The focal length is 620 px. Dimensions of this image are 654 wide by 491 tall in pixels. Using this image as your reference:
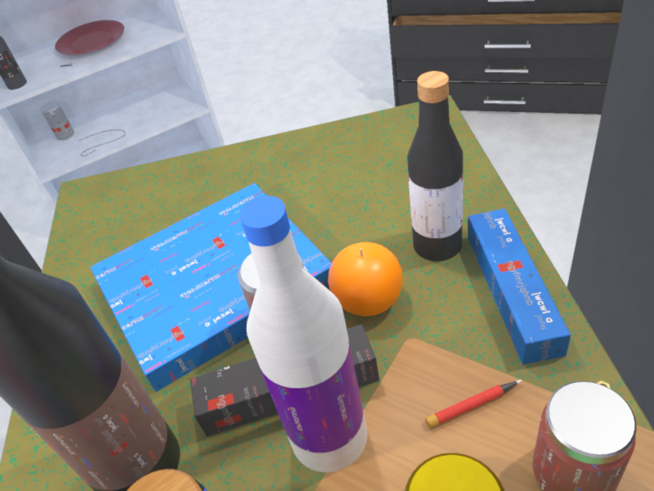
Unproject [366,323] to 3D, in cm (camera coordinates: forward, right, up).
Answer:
(70.0, 4.5, -8.8)

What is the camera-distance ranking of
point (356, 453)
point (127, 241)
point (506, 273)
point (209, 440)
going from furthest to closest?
point (127, 241) → point (506, 273) → point (209, 440) → point (356, 453)

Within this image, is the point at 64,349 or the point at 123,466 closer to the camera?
the point at 64,349

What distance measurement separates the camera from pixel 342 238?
80.0 centimetres

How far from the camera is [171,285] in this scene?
738mm

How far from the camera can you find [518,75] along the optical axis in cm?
226.1

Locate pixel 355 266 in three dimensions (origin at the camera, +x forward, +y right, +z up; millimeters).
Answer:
(661, 30, -22)

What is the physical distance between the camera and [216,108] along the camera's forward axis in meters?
2.722

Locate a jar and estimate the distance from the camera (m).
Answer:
[584,439], 0.470 m

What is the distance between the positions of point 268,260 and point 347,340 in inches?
4.74

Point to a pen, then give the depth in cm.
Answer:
[468,404], 60.1 cm

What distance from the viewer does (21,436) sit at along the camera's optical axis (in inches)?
26.07

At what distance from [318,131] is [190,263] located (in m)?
0.333

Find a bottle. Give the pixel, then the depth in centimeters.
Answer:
(302, 346), 44.9 centimeters

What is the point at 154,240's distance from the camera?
2.617ft

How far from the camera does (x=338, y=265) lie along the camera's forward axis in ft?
2.211

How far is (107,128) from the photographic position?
2.176m

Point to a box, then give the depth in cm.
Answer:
[517, 288], 65.6 cm

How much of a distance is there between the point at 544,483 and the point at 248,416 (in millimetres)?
283

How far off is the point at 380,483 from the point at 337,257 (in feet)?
0.785

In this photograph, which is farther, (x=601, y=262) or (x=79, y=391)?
(x=601, y=262)
